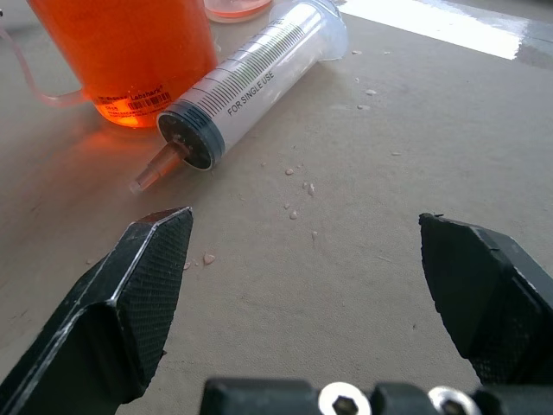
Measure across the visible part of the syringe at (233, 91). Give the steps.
True size ≈ 3.9 cm
Edge pixels: (214, 69), (258, 120)
Size in pixels = √((258 - 214)² + (120 - 69)²) = 67 px
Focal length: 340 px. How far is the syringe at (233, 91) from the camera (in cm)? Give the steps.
Distance = focal length × true size / size in pixels = 340 × 3.9 / 67 = 19.8 cm
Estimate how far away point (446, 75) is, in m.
0.239
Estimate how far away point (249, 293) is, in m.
0.160
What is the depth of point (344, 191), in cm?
18.8
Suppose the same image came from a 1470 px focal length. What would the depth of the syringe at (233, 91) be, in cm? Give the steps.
Distance = focal length × true size / size in pixels = 1470 × 3.9 / 67 = 85.6 cm
